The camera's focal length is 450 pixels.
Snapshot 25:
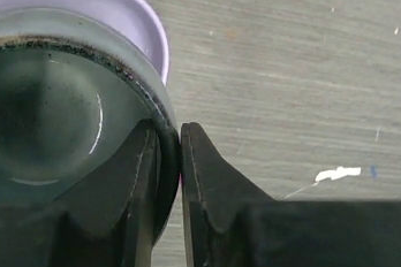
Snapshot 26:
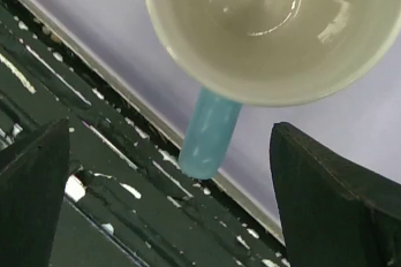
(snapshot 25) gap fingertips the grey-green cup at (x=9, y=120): 6.3 cm
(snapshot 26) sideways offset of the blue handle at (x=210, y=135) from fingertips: 1.4 cm right
